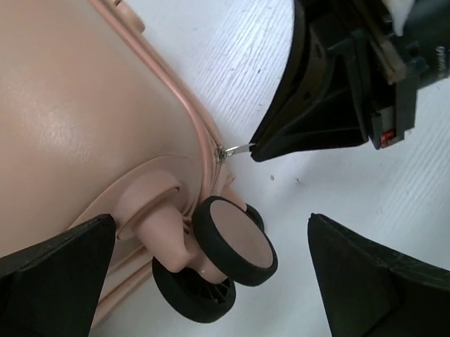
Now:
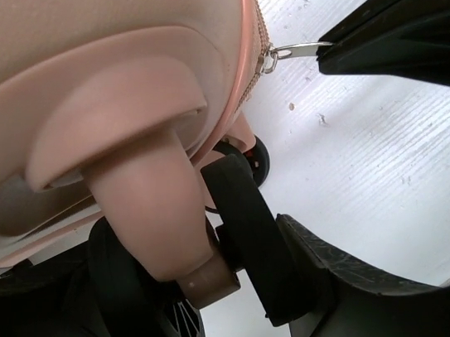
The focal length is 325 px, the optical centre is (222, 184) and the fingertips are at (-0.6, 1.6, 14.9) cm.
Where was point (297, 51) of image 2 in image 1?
[237, 150]
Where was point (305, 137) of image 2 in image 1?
[288, 196]
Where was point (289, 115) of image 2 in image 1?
[272, 184]
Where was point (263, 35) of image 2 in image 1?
[218, 142]
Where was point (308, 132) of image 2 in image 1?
[289, 192]
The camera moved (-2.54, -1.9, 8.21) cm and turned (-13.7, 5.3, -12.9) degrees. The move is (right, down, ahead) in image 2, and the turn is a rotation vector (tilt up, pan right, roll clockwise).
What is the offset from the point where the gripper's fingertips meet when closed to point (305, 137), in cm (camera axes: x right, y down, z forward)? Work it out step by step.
Same point in image 1: (288, 196)
Lens distortion: small
With the camera's turn undone = (288, 196) rotated by (13.7, -5.3, 12.9) degrees = (262, 130)
Parallax in x = 262 - 305 = -43 px
Pixels from centre = 262 - 222 = 40 px
Depth = (focal length * move right - pixels from centre * move ahead) / parallax = (325 * (-2.54) - 40 * 8.21) / (-43) = (-825.5 - 328.4) / (-43) = -1153.9 / (-43) = 26.8 cm
Right of the camera = (x - centre x) * depth / focal length = (305 - 222) * 26.8 / 325 = 6.8 cm
Down from the camera = (y - centre y) * depth / focal length = (137 - 184) * 26.8 / 325 = -3.9 cm
From the fingertips = (right, down, depth) - fingertips = (6.8, -3.9, 26.8) - (-0.6, 1.6, 14.9) = (7.4, -5.5, 11.9) cm
Between the fingers? no
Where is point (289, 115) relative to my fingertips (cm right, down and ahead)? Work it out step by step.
Same point in image 1: (272, 184)
Lens distortion: small
With the camera's turn undone = (272, 184) rotated by (13.7, -5.3, 12.9) degrees = (250, 114)
Parallax in x = 250 - 289 = -39 px
Pixels from centre = 250 - 222 = 28 px
Depth = (focal length * move right - pixels from centre * move ahead) / parallax = (325 * (-2.54) - 28 * 8.21) / (-39) = (-825.5 - 229.88) / (-39) = -1055.38 / (-39) = 27.1 cm
Right of the camera = (x - centre x) * depth / focal length = (289 - 222) * 27.1 / 325 = 5.6 cm
Down from the camera = (y - centre y) * depth / focal length = (115 - 184) * 27.1 / 325 = -5.8 cm
From the fingertips = (right, down, depth) - fingertips = (5.6, -5.8, 27.1) - (-0.6, 1.6, 14.9) = (6.2, -7.4, 12.2) cm
Between the fingers? no
